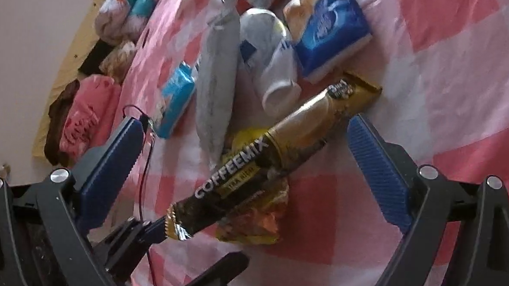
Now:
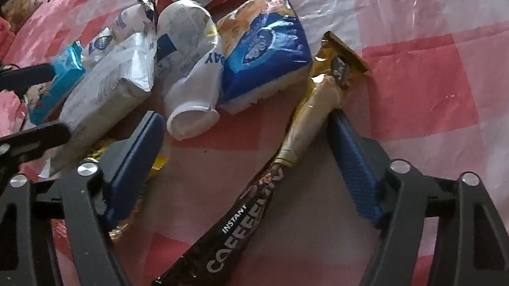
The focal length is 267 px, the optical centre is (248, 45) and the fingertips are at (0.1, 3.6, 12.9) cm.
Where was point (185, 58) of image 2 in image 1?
[265, 53]
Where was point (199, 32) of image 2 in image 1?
[270, 30]
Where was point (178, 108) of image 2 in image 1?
[268, 90]
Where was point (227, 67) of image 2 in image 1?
[302, 47]
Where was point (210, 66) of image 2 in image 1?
[285, 52]
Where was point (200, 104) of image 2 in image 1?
[283, 82]
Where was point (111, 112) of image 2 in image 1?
[226, 105]
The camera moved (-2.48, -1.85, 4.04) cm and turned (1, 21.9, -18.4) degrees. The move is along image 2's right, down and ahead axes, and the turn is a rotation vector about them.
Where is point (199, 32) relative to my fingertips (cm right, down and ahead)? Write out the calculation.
Same point in image 1: (270, 30)
Lens distortion: too large to triangulate
Depth ≈ 15.9 cm
Right of the camera = (x - centre x) × depth / focal length = (199 - 248) × 15.9 / 267 = -2.9 cm
Down from the camera = (y - centre y) × depth / focal length = (32 - 45) × 15.9 / 267 = -0.8 cm
Offset = (right, down, depth) - fingertips = (-2.9, -0.8, 15.9) - (0.1, 3.6, 12.9) = (-3.0, -4.4, 3.0) cm
Between the fingers? no
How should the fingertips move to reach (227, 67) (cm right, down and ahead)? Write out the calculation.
Same point in image 1: (302, 47)
Lens distortion: small
With the camera's turn undone = (302, 47) rotated by (-1, -21.9, 18.4) degrees = (196, 52)
Shift in x = 196 - 227 = -31 px
Pixels from centre = 196 - 248 = -52 px
Depth = (focal length × move right - pixels from centre × move ahead) / shift = (267 × (-2.48) - (-52) × 4.04) / (-31) = (-662.16 - (-210.08)) / (-31) = -452.08 / (-31) = 14.6 cm
Right of the camera = (x - centre x) × depth / focal length = (227 - 248) × 14.6 / 267 = -1.1 cm
Down from the camera = (y - centre y) × depth / focal length = (67 - 45) × 14.6 / 267 = 1.2 cm
Offset = (right, down, depth) - fingertips = (-1.1, 1.2, 14.6) - (0.1, 3.6, 12.9) = (-1.2, -2.4, 1.7) cm
Between the fingers? no
